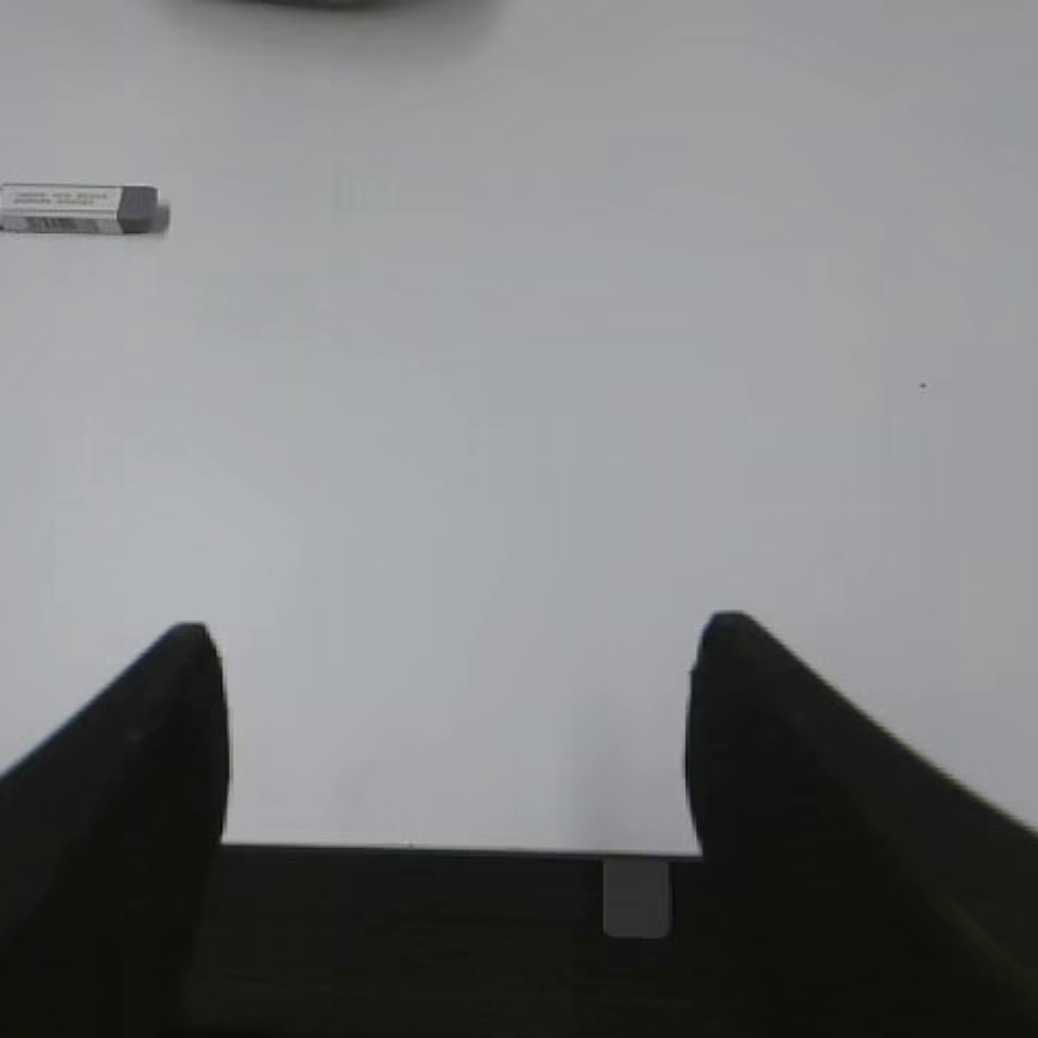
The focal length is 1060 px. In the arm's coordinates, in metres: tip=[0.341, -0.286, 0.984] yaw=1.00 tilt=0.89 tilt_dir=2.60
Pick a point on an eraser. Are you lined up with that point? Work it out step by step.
Eraser: pixel (20, 206)
Going straight down, the gripper lands at: (471, 885)
Error right in the picture ≈ -0.161 m
Error up in the picture ≈ 0.233 m
Picture right, in the arm's axes = (cos(yaw), sin(yaw)) = (cos(1.00), sin(1.00)) = (0.540, 0.841)
Picture up, in the arm's axes = (-sin(yaw), cos(yaw)) = (-0.841, 0.540)
Move = error right × picture right + error up × picture up = -0.161 × (0.540, 0.841) + 0.233 × (-0.841, 0.540) = (-0.283, -0.010) m
New position = tip + move = (0.341, -0.286) + (-0.283, -0.010) = (0.058, -0.296) m
Length of the move = √((-0.283)² + (-0.010)²) = 0.283 m
Lined up (within 0.02 m)? 0.283 ≥ 0.02, so no
